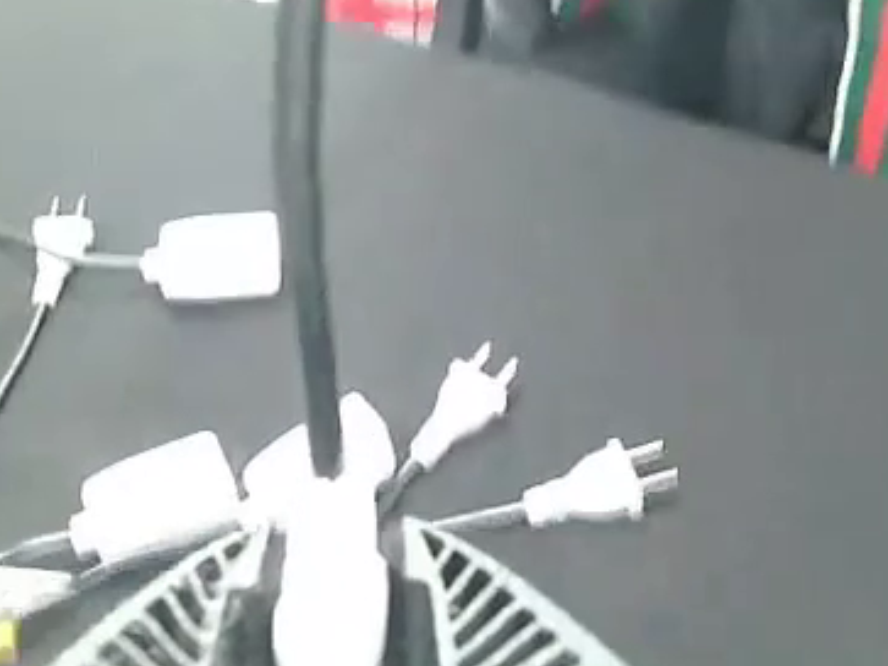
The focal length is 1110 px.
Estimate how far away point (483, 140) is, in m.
0.489
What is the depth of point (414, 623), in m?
0.120
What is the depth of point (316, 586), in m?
0.120
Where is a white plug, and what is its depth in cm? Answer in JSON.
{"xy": [605, 486], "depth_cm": 36.4}
